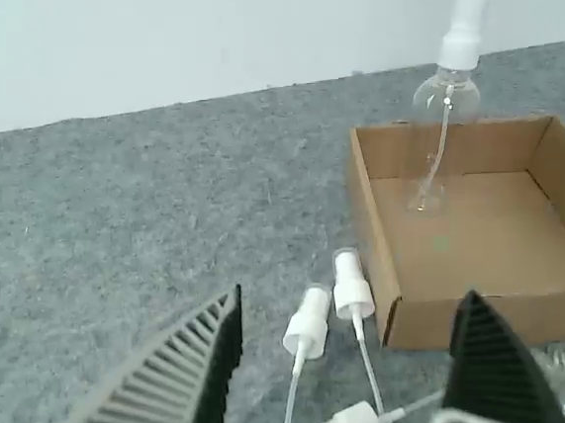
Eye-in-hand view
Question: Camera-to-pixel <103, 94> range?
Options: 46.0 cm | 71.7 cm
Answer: 46.0 cm

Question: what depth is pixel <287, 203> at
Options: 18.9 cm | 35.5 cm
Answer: 35.5 cm

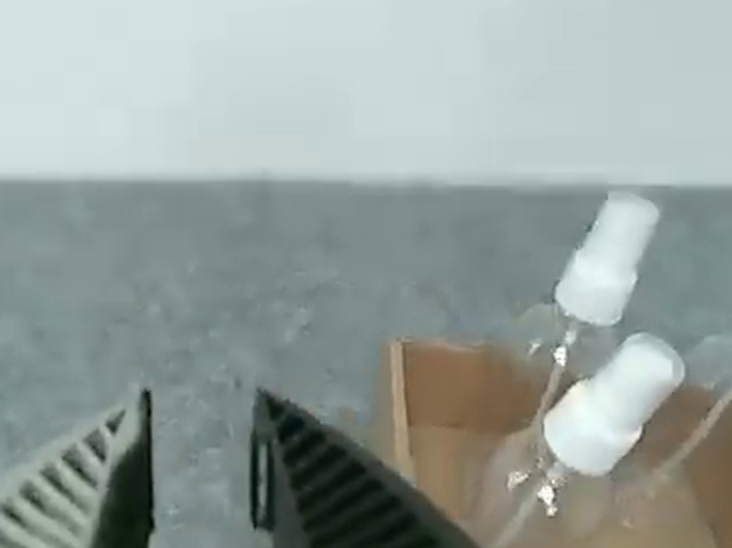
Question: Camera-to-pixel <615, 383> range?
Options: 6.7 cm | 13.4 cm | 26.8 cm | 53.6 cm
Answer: 26.8 cm

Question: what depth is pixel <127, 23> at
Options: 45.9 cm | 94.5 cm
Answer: 45.9 cm

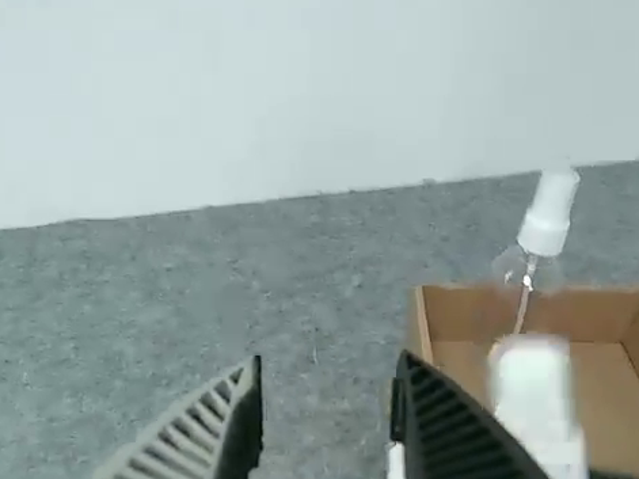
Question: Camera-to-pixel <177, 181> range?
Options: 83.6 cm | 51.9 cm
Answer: 51.9 cm

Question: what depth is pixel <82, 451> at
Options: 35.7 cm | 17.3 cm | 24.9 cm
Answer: 35.7 cm

